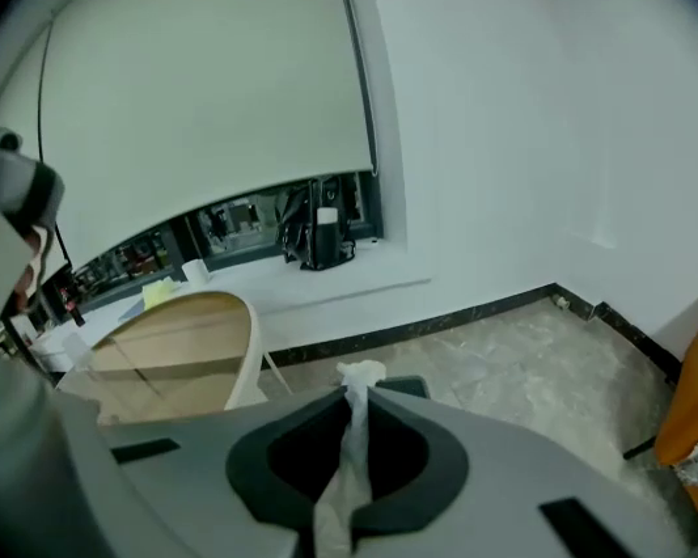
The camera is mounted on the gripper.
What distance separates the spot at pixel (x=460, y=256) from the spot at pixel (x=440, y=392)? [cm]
48
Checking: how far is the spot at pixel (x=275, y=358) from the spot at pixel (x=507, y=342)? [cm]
97
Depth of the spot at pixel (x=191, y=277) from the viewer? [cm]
66
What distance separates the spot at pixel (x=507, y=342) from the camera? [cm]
67
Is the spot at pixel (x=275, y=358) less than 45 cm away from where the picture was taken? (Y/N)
N
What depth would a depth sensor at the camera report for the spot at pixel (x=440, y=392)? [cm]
56
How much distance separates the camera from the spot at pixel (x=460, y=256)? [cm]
65
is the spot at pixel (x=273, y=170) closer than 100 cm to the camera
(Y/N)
Y
